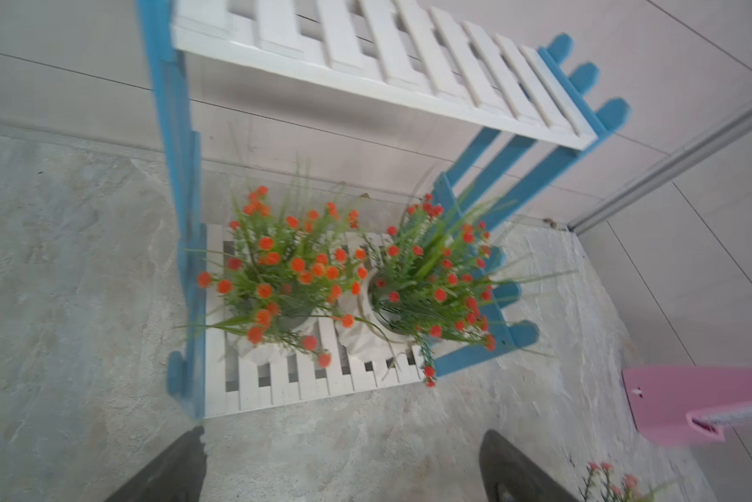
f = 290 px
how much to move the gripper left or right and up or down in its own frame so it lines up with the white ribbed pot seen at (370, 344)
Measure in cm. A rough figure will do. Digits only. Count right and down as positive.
(3, 13)
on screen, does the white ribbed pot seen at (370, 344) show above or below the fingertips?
above
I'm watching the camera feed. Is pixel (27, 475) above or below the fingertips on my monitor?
below
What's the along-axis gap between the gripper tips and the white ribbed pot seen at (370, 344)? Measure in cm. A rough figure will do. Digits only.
19
